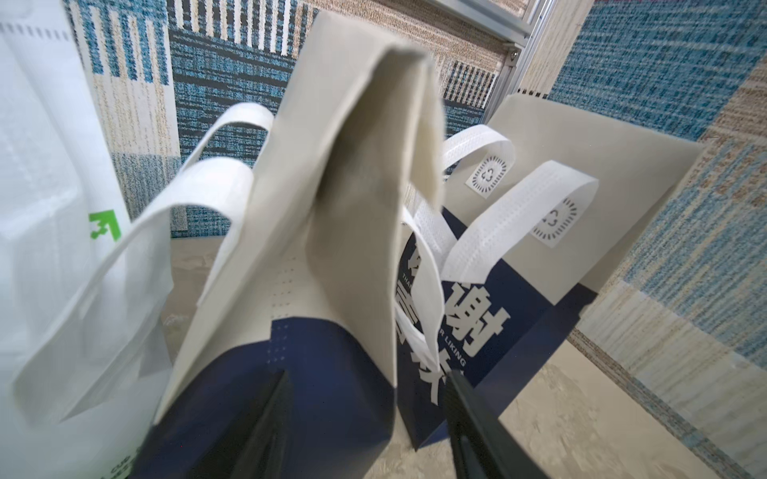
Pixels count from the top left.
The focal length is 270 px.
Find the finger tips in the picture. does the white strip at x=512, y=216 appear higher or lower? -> higher
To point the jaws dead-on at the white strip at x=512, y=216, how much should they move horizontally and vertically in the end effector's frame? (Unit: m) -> right 0.076 m, up 0.030 m
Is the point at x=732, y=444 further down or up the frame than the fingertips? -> down
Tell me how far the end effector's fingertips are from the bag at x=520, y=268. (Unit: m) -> 0.138 m
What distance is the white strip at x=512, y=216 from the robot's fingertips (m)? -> 0.108 m
